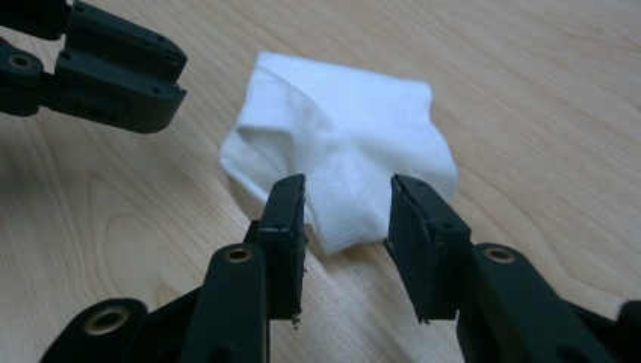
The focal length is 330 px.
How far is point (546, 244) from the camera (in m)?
0.13
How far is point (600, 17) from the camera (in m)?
0.21
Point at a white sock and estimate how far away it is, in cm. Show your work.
Position in the image: (334, 124)
Edges: (226, 136), (454, 184)
Span in the image = √((454 - 226)² + (184 - 136)²) = 233 px
True span ≈ 10.3 cm
Depth = focal length × true span / span in the image = 330 × 10.3 / 233 = 14.6 cm
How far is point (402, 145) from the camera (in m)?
0.13
